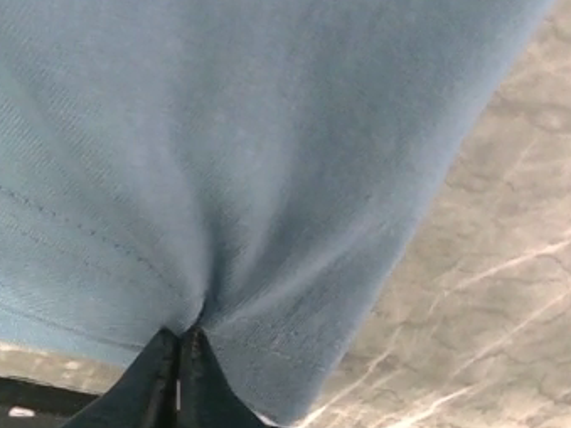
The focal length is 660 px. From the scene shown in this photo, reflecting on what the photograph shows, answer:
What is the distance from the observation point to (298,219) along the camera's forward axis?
0.13 m

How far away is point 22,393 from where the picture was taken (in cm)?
14.8

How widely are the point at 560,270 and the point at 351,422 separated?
6.5 centimetres

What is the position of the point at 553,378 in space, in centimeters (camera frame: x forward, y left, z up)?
(18.7, -7.3, -4.5)

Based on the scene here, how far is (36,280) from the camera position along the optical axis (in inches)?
5.10

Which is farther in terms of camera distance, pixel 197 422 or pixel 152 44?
pixel 152 44

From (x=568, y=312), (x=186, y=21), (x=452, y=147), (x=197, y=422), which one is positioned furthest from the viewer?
(x=568, y=312)

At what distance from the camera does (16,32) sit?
0.348ft

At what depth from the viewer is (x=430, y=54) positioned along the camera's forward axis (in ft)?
0.40

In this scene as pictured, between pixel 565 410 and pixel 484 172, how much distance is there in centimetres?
9.0

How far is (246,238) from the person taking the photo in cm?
13.3

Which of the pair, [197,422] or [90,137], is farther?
[90,137]

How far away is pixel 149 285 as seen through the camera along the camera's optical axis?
13.5 cm

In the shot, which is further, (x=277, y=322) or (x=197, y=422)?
(x=277, y=322)

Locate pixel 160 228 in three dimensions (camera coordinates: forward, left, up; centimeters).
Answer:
(12.9, 2.5, -0.3)

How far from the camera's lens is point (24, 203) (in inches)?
4.77

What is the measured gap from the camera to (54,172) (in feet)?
0.39

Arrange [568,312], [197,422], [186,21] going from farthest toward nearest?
[568,312]
[186,21]
[197,422]

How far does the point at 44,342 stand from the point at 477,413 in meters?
0.12

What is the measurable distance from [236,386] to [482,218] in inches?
2.63

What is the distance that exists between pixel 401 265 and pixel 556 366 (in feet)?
0.21

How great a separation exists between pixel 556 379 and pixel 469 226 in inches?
2.55

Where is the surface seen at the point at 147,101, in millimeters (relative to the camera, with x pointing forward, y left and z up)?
(117, 25, 20)
